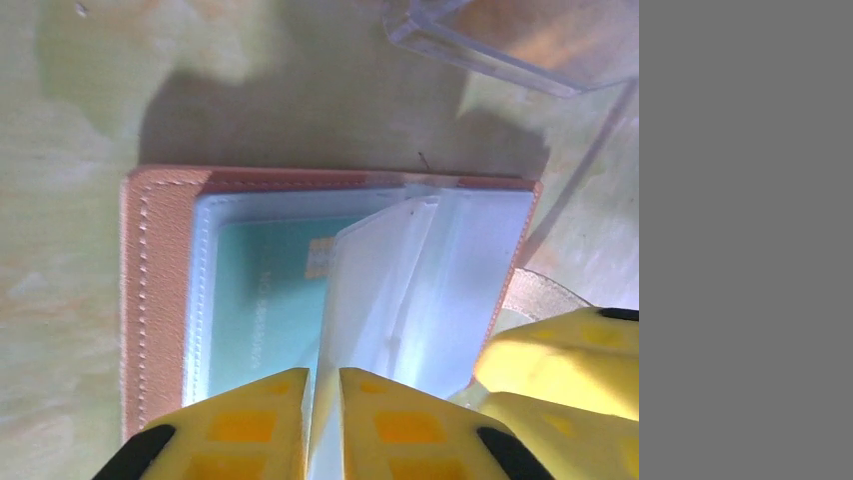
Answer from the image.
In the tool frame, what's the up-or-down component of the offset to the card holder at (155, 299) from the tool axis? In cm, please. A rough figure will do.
Up by 2cm.
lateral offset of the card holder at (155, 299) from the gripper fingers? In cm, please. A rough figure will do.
Left by 4cm.
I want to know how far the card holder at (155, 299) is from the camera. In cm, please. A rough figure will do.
9cm.
